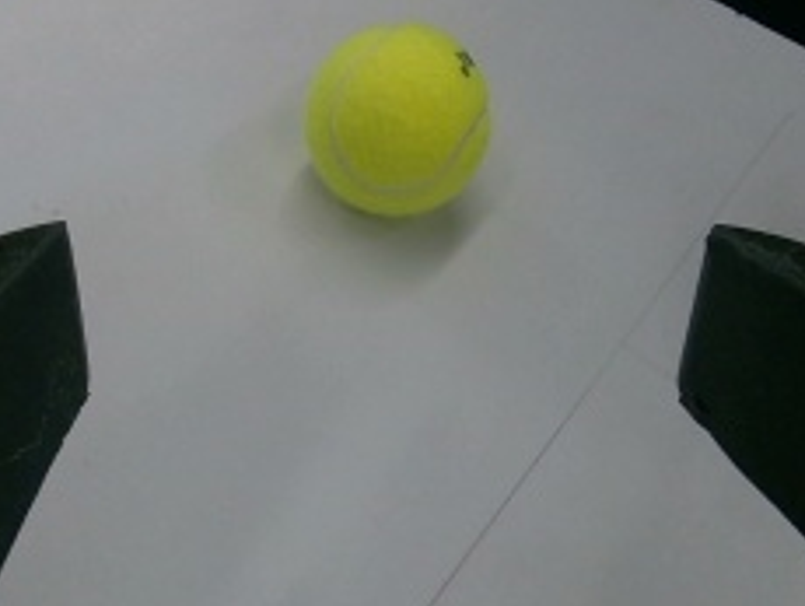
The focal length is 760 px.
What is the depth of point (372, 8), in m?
0.37
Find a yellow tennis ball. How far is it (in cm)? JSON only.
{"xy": [400, 120], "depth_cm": 24.2}
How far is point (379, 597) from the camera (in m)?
0.21
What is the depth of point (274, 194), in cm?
28.9
